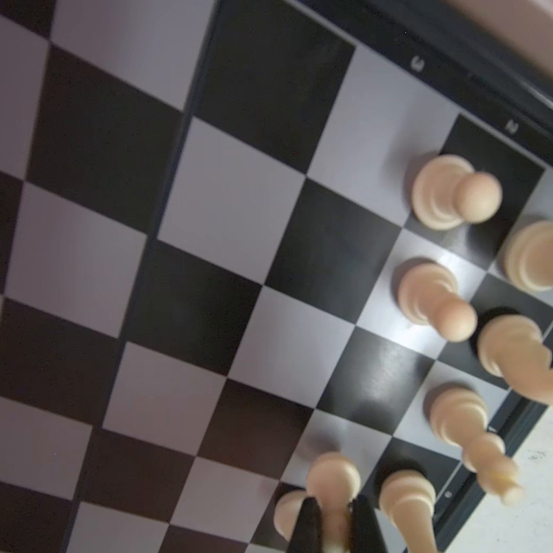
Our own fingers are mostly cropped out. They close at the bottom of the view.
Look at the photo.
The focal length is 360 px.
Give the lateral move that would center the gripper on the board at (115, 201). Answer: It comes to 1.9 in to the left.
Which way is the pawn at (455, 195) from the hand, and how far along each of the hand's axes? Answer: 1.0 in to the right, 3.0 in up and 0.5 in forward from the fingertips.
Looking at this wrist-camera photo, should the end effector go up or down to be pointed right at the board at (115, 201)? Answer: Up from the camera's view.
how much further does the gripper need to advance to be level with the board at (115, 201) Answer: That'd be 1.0 in.
